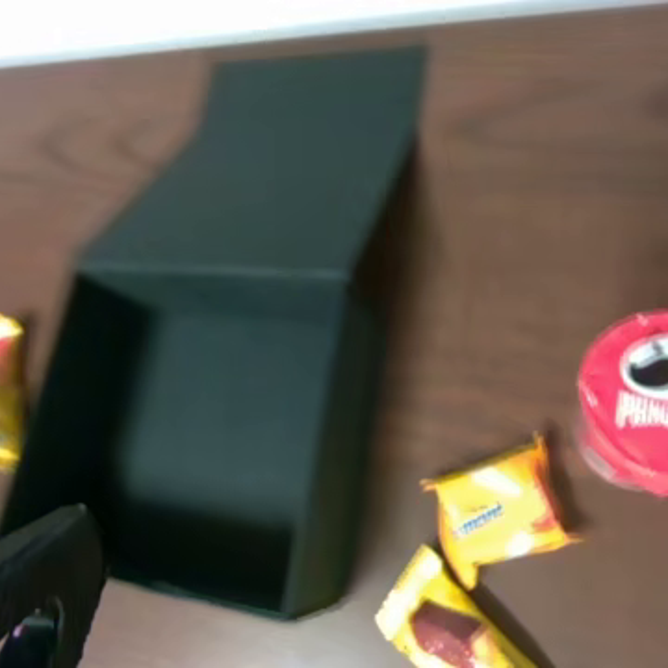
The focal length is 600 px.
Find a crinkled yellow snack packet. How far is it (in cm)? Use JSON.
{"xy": [500, 522], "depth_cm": 32.9}
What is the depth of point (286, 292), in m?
0.369
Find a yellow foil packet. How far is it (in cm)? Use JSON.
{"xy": [433, 624], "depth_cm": 32.9}
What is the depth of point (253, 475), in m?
0.399
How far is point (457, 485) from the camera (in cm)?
34.4
